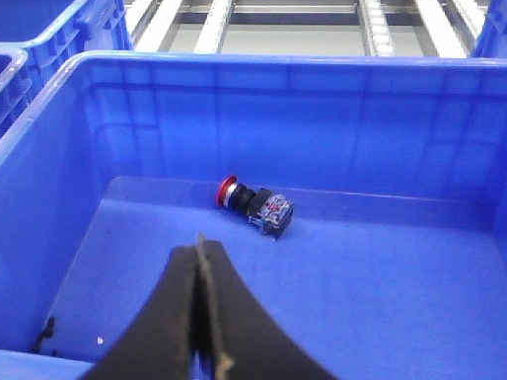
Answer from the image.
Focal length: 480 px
The blue bin @ (385, 274) — how far ahead of the fingertips along the approach axis (m)? Leave out the unit.
0.279

Relative to my gripper, is the blue bin @ (385, 274) on the left or the right?
right

